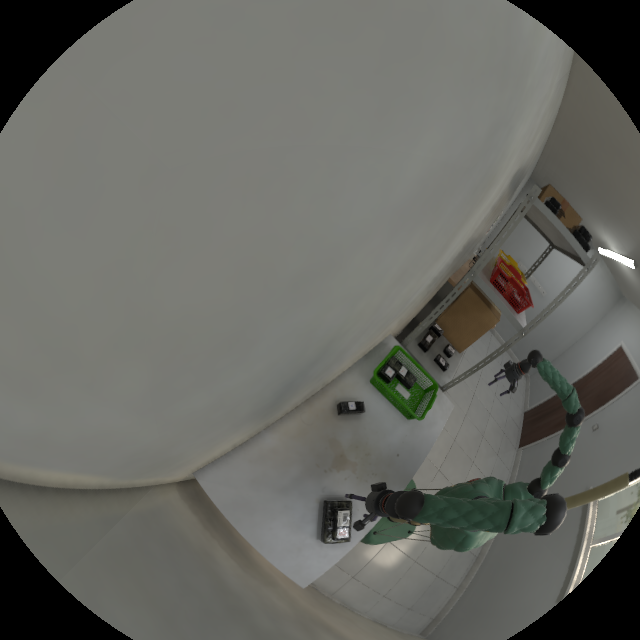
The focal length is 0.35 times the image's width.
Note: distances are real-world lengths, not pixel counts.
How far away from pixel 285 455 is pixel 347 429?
0.278 m

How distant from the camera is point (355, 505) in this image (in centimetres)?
64.0

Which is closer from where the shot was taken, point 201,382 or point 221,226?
point 221,226

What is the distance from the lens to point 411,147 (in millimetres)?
110

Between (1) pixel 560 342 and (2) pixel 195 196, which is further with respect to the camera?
(1) pixel 560 342

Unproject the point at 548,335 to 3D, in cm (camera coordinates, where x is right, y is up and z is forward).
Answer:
(402.9, -27.3, 244.8)

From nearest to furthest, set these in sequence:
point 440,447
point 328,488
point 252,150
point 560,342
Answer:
point 252,150
point 328,488
point 440,447
point 560,342

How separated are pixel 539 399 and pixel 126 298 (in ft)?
14.400

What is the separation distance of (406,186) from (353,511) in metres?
0.962

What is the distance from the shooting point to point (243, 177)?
0.225 feet

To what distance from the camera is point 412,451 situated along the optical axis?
0.846 meters

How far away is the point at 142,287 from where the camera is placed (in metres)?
0.071

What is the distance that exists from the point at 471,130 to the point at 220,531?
1.196 meters

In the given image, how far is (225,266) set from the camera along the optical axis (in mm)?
99

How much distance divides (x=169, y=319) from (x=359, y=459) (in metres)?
0.910

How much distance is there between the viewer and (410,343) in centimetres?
126.1

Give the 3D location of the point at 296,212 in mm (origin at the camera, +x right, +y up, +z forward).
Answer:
(-12, 54, 103)

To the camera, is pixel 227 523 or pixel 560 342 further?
pixel 560 342

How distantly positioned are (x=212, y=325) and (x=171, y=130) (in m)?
0.107

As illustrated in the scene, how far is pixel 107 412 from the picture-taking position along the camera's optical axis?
0.095 meters

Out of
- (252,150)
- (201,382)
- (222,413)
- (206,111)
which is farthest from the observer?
(222,413)

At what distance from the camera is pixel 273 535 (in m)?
0.496

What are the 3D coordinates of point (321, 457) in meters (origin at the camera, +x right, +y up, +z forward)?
(0.006, -0.522, 0.738)
